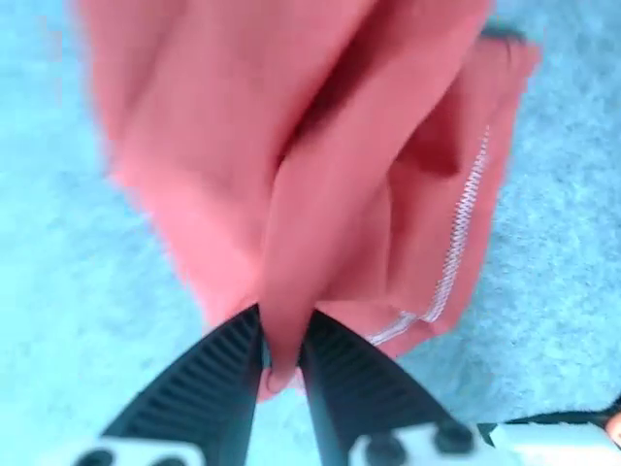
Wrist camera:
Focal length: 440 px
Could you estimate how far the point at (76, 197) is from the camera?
20.7 centimetres
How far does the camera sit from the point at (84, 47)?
18.3 centimetres
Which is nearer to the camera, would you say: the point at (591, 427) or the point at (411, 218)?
the point at (411, 218)
